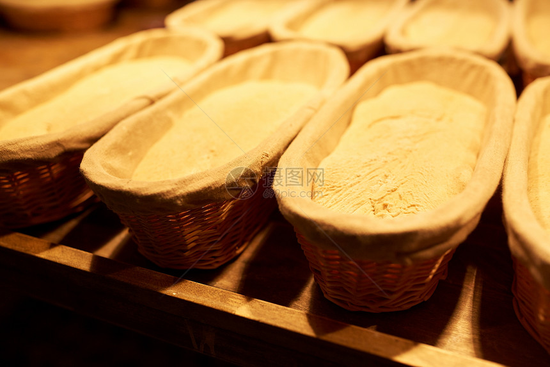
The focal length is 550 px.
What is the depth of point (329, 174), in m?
0.410
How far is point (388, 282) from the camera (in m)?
0.359
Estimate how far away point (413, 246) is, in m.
0.326
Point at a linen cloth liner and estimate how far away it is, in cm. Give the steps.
Pixel: (159, 119)
Opposite edges: (98, 194), (341, 52)
Span in the image = sqrt((341 - 98)^2 + (194 - 52)^2) = 281 px
Physical span ≈ 22.9 cm
Distance = focal length * physical span / span in the image = 550 * 22.9 / 281 = 44.8 cm
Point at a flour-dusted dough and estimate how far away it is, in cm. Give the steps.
Pixel: (222, 127)
Opposite edges: (132, 177), (308, 84)
Span in the image = sqrt((308 - 132)^2 + (177 - 84)^2) = 199 px
Physical span ≈ 17.3 cm
Distance = focal length * physical span / span in the image = 550 * 17.3 / 199 = 47.8 cm
